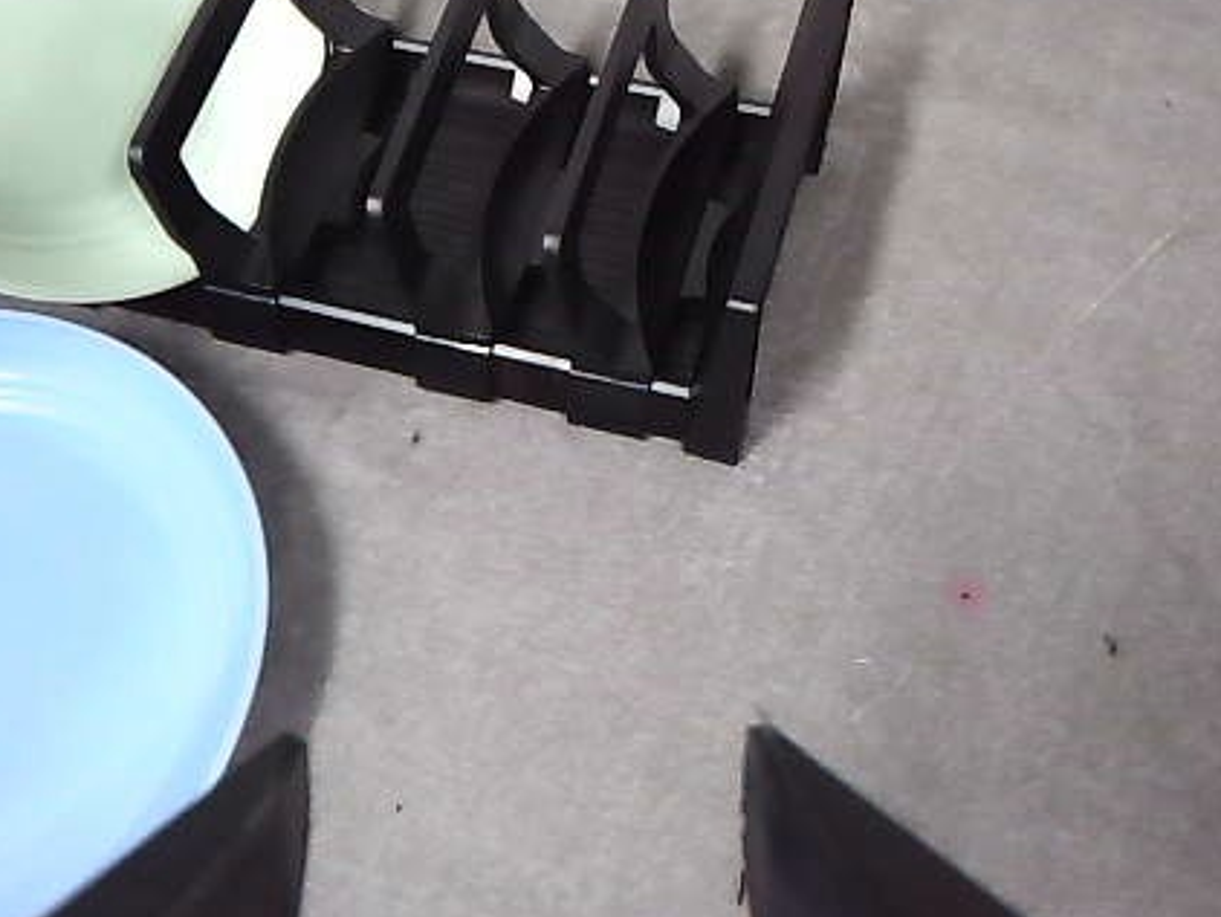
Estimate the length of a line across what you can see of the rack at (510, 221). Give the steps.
Physical size: about 17.0 cm
Edge pixels: (176, 56), (791, 207)
Apparent size = sqrt((791 - 176)^2 + (207 - 56)^2) = 633 px
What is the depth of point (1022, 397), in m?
0.371
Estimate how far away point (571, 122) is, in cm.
40.5
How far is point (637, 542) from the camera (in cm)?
36.2
